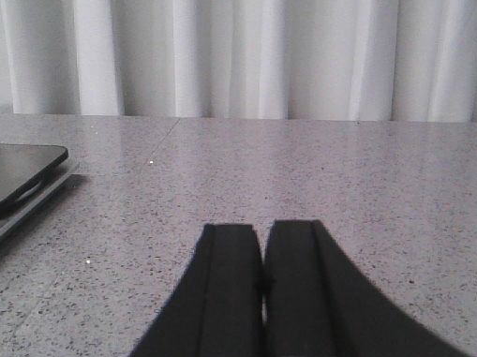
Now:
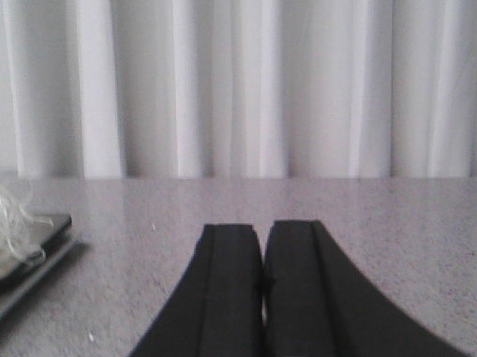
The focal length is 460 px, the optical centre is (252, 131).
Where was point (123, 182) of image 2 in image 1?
[120, 118]
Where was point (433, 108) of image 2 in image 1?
[438, 50]
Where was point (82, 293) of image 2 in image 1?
[79, 221]
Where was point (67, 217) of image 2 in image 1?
[64, 151]
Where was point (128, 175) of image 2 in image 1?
[126, 112]
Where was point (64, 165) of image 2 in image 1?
[60, 102]
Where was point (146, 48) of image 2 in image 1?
out of view
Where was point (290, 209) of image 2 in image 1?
[289, 148]
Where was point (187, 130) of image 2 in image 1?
[186, 68]
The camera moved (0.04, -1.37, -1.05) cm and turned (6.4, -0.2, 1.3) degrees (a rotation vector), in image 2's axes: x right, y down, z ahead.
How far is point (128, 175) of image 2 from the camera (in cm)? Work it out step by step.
Match in image 1: (126, 112)
Lens distortion: small
Corrected for the turn = (126, 112) rotated by (-6.4, 0.2, -1.3) degrees = (128, 166)
Disparity in y = 166 − 175 = -9 px, too small to triangulate
Depth by eye ≈ 76.2 cm
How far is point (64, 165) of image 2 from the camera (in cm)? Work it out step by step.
Match in image 1: (60, 102)
Lens distortion: small
Corrected for the turn = (60, 102) rotated by (-6.4, 0.2, -1.3) degrees = (62, 158)
Disparity in y = 158 − 165 = -7 px, too small to triangulate
Depth by eye ≈ 77.5 cm
